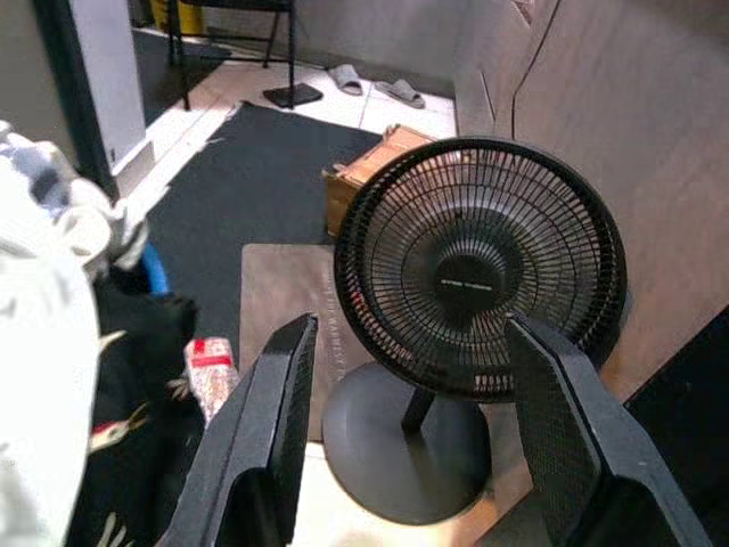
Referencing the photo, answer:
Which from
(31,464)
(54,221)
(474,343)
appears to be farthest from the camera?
(474,343)

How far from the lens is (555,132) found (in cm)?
80.7

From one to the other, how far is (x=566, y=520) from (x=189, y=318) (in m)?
0.315

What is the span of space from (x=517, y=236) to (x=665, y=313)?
0.159 m

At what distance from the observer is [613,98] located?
634 mm

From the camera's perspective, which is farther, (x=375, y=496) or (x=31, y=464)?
(x=375, y=496)

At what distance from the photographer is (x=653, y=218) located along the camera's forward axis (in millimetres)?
493

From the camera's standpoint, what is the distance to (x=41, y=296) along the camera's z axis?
0.241 metres

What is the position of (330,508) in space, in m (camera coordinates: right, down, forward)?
(-0.057, 0.399, 0.762)

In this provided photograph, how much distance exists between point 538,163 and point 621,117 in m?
0.217

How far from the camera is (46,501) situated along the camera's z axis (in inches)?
8.39

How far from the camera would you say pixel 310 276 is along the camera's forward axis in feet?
3.722

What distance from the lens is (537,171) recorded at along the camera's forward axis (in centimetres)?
48.1

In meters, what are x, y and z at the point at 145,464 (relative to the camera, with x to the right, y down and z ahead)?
(-0.129, 0.116, 0.272)

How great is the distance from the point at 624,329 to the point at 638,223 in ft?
0.392

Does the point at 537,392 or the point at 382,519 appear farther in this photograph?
the point at 382,519

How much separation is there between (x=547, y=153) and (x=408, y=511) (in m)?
0.611

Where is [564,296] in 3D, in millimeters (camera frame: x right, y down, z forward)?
(221, 33, 513)

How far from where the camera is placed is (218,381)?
0.668 metres

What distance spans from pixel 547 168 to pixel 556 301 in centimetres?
14.9

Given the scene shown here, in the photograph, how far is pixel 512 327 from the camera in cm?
10.6

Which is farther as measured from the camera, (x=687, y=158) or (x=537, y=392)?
(x=687, y=158)

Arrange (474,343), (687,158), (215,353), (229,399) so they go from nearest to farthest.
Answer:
(229,399), (687,158), (474,343), (215,353)
